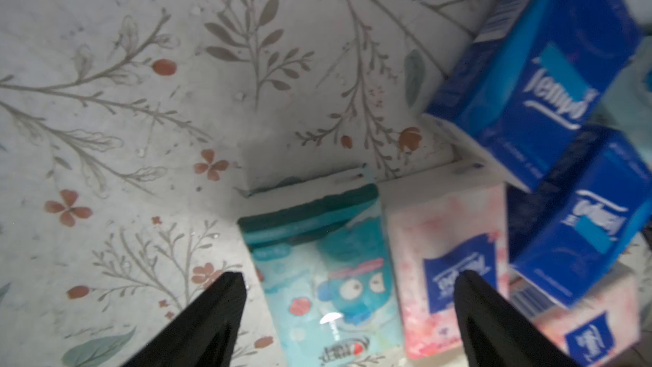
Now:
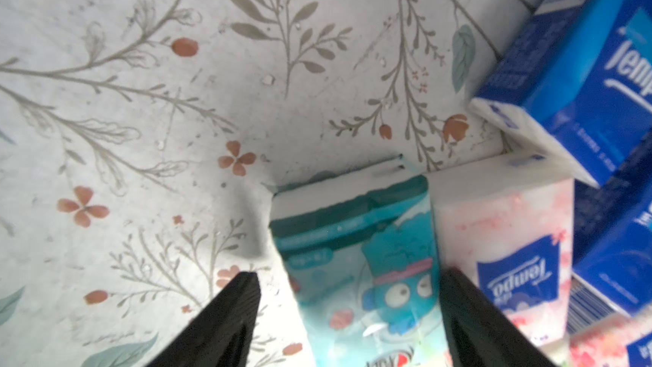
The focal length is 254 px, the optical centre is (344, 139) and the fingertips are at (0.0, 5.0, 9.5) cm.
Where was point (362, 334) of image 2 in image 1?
[319, 321]
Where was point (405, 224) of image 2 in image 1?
[356, 226]
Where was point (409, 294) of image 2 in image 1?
[361, 289]
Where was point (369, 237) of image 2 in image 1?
[324, 236]
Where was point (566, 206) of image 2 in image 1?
[499, 208]
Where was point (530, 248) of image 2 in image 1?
[468, 245]
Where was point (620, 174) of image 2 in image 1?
[553, 181]
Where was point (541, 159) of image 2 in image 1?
[480, 167]
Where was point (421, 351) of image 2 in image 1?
[376, 341]
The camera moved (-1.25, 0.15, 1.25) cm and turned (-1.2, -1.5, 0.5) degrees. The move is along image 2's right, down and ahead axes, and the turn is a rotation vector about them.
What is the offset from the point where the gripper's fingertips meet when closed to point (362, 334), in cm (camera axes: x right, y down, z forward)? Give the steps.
Match in image 1: (319, 321)
Lens distortion: small
Corrected for the turn = (319, 321) rotated by (1.2, 1.5, -0.5) degrees = (328, 313)
Parallax in x = 328 − 362 = -34 px
Pixels from centre = 328 − 344 = -16 px
Depth = (focal length × move right − pixels from centre × move ahead) / parallax = (254 × (-1.25) − (-16) × 1.25) / (-34) = (-317.5 − (-20)) / (-34) = -297.5 / (-34) = 8.8 cm
Right of the camera ≈ 0.6 cm
Down from the camera ≈ 6.3 cm
From the fingertips = (right, down, depth) − fingertips = (0.6, 6.3, 8.8) − (0.0, 5.0, 9.5) = (0.6, 1.3, -0.7) cm
Is that point where the fingertips would close? yes
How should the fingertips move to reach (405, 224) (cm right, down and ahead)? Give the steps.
Match in image 1: (356, 226)
Lens distortion: small
Corrected for the turn = (356, 226) rotated by (1.2, 1.5, -0.5) degrees = (363, 220)
Parallax in x = 363 − 405 = -42 px
Pixels from centre = 363 − 344 = 19 px
Depth = (focal length × move right − pixels from centre × move ahead) / parallax = (254 × (-1.25) − 19 × 1.25) / (-42) = (-317.5 − 23.75) / (-42) = -341.25 / (-42) = 8.1 cm
Right of the camera ≈ 2.0 cm
Down from the camera ≈ 2.5 cm
From the fingertips = (right, down, depth) − fingertips = (2.0, 2.5, 8.1) − (0.0, 5.0, 9.5) = (2.0, -2.5, -1.4) cm
Is that point where the fingertips would close? no
